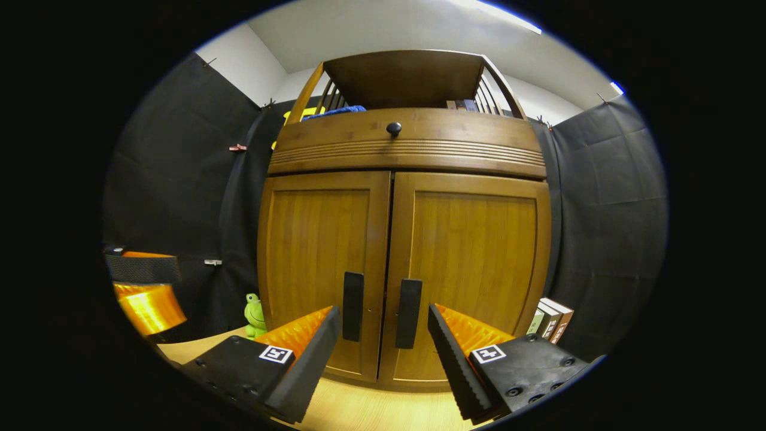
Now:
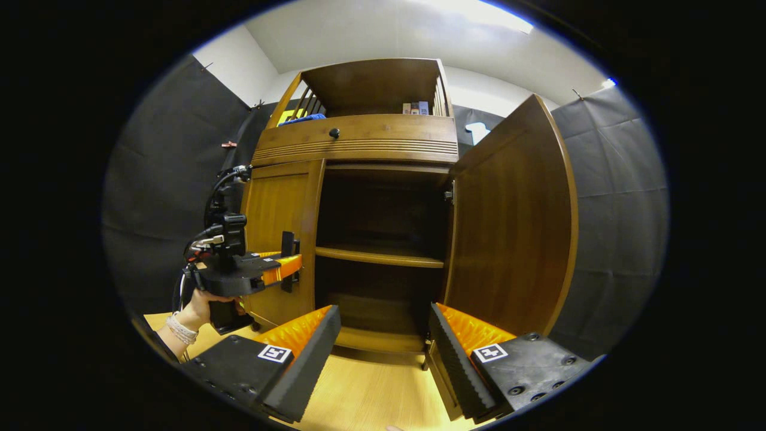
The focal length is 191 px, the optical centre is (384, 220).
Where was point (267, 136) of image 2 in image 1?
[290, 133]
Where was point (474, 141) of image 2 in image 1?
hidden
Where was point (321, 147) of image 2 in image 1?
[374, 148]
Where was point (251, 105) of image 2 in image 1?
[261, 105]
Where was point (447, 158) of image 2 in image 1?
[537, 171]
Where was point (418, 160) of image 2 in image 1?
[509, 173]
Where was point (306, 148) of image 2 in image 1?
[351, 148]
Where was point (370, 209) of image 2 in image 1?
hidden
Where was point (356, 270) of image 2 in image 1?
hidden
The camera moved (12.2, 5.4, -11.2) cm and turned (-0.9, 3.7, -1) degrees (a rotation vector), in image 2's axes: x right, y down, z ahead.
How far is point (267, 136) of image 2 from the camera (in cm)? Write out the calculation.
Match in image 1: (290, 133)
Lens distortion: too large to triangulate
Depth ≈ 46.2 cm
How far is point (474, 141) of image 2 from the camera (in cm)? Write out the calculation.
Match in image 1: hidden, so can't triangulate
Depth ≈ 94.8 cm
